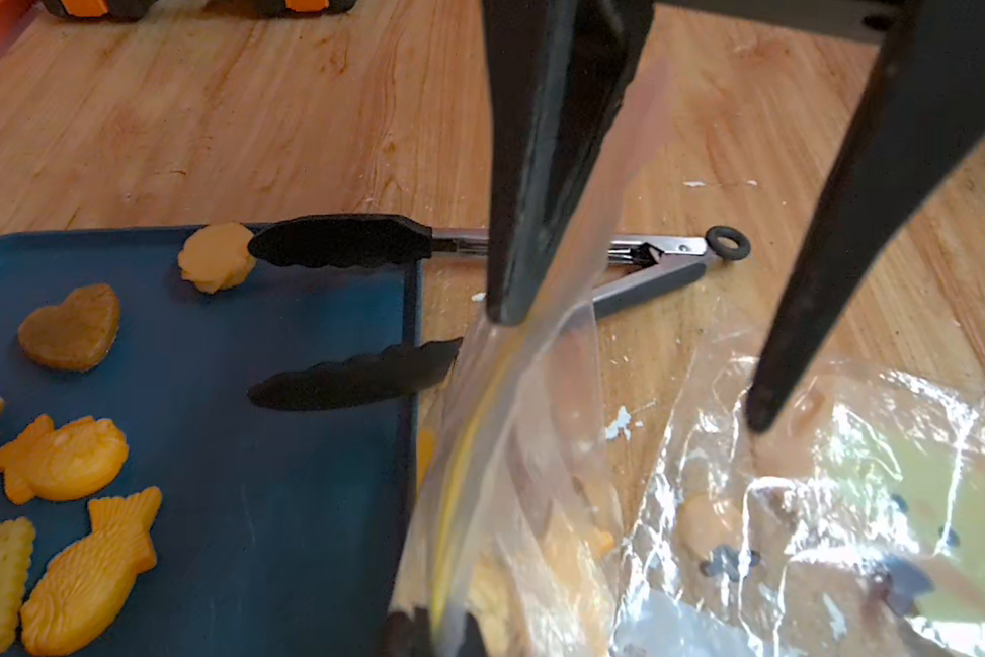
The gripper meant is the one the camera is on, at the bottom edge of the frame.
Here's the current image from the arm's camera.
How far is the blue tray at (278, 514) in front of your fingers, counting only the gripper's forward direction? Answer: 0.146 m.
Tell me which way, left or right, the TCP should go for the blue tray at (278, 514). Answer: Left.
